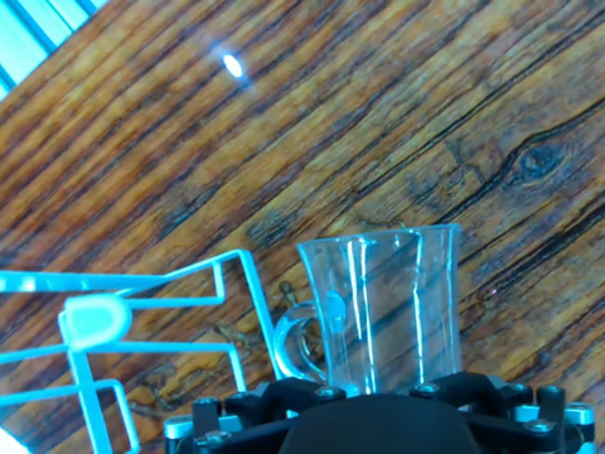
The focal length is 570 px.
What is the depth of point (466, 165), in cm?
35.8
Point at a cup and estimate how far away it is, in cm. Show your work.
Position in the image: (383, 273)
Endpoints: (289, 310), (456, 310)
Size in the image = 456 - 289 = 167 px
Physical size ≈ 10.3 cm
Depth = focal length * physical size / size in the image = 570 * 10.3 / 167 = 35.2 cm
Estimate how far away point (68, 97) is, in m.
0.403
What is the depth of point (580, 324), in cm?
33.9
